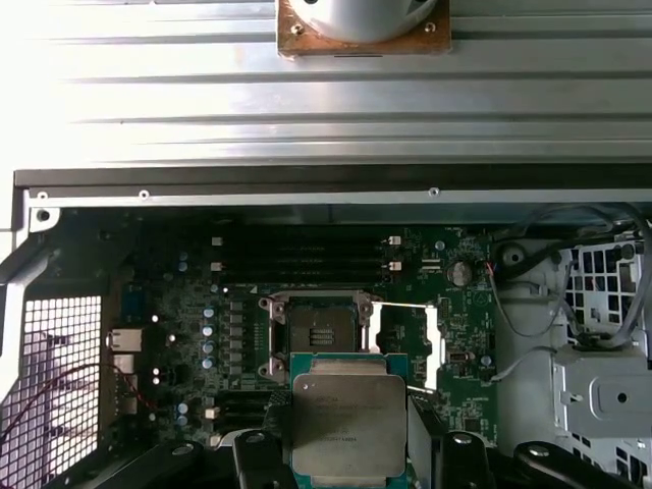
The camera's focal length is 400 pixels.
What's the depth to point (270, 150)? 363 millimetres.
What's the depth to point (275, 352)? 328 millimetres.
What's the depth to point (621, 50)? 364 millimetres.
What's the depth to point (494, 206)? 266 millimetres.
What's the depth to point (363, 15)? 334 millimetres.
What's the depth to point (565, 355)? 262 millimetres.
